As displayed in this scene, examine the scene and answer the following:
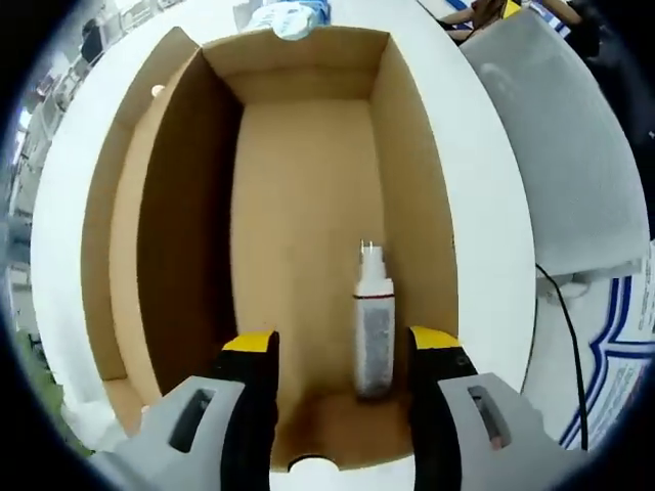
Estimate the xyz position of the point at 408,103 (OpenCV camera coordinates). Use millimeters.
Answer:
(45, -84, 112)

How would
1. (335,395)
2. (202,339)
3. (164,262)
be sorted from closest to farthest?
(164,262), (202,339), (335,395)

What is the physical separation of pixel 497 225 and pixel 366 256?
168 millimetres

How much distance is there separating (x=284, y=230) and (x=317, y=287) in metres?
0.052

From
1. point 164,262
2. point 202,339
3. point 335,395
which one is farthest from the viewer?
point 335,395

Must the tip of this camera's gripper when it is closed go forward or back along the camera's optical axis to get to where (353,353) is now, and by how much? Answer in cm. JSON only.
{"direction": "forward", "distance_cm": 3.6}

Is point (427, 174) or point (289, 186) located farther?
point (289, 186)

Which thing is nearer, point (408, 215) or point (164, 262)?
point (164, 262)

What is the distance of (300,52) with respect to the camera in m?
0.125

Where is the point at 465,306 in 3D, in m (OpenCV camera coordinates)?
(0.126, 0.069, 0.179)

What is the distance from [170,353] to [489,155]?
35.2 centimetres

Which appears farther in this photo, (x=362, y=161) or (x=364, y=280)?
(x=362, y=161)

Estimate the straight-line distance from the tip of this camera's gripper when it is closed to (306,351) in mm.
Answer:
57

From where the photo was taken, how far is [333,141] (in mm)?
183

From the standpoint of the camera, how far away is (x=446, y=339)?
0.088 metres

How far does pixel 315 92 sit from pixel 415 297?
0.198 metres

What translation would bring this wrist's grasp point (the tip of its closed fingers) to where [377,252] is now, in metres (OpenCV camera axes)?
(0.031, -0.039, 0.029)

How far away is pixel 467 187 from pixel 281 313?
0.216 metres

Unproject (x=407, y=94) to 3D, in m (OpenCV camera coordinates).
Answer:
(0.045, -0.091, 0.112)

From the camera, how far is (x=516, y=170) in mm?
213

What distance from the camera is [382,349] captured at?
13.6 cm

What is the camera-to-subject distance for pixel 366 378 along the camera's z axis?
5.18 inches

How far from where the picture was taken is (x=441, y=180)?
0.094 m

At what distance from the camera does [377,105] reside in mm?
168

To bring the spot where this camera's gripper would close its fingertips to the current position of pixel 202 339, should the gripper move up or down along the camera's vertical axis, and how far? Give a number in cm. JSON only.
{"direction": "down", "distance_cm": 2.0}

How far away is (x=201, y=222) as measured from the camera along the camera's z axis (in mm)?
135

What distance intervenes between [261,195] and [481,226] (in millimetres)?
217
